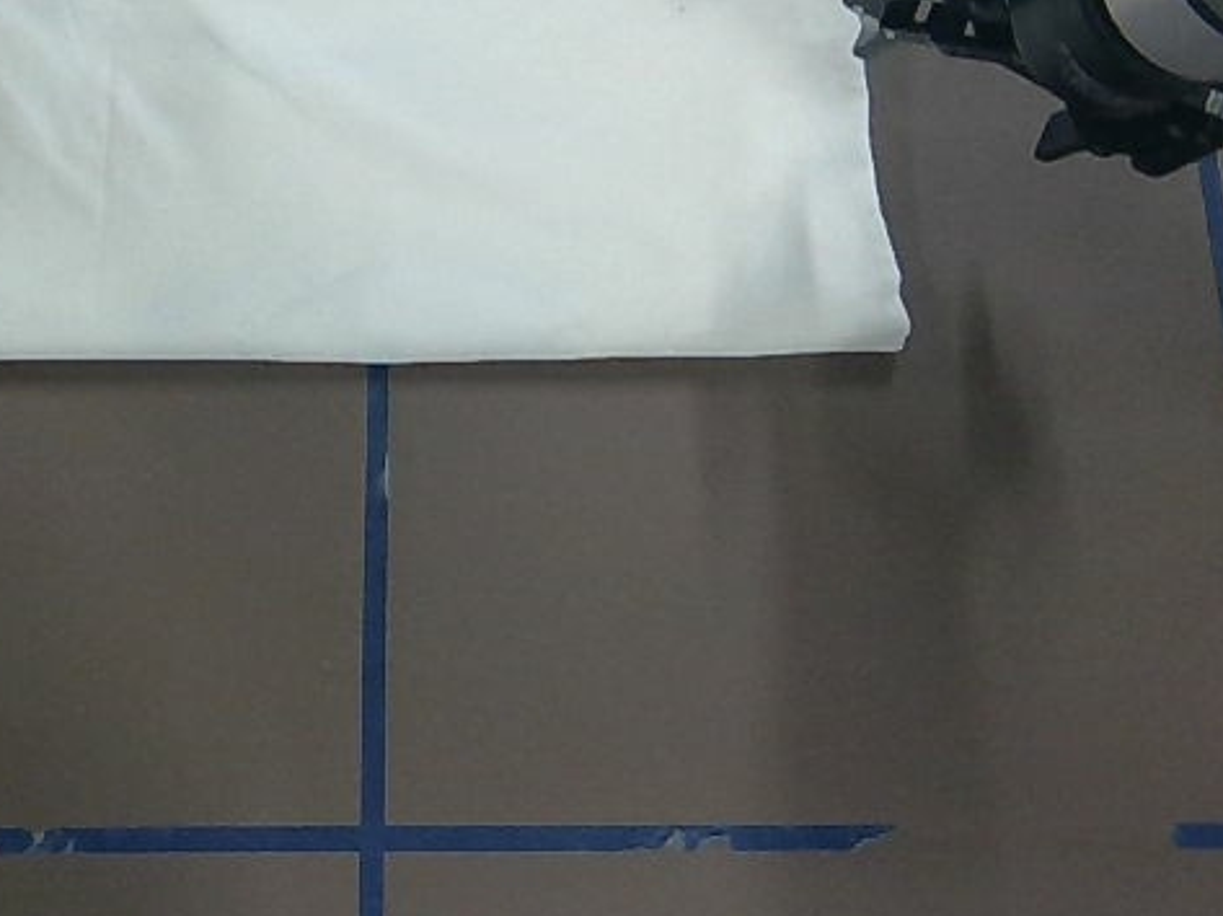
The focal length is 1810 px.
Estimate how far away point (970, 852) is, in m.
0.760
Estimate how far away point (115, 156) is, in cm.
84.9
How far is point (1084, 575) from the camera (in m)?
0.798
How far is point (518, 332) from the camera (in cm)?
81.8
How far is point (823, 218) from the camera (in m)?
0.835
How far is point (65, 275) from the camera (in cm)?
82.5
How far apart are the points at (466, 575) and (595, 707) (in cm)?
7.9
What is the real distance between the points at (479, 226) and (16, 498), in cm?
24.3
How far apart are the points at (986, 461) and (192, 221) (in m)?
0.379
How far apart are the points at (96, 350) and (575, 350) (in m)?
0.218
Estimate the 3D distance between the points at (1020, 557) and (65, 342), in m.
0.437
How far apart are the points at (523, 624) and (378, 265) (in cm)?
17.3
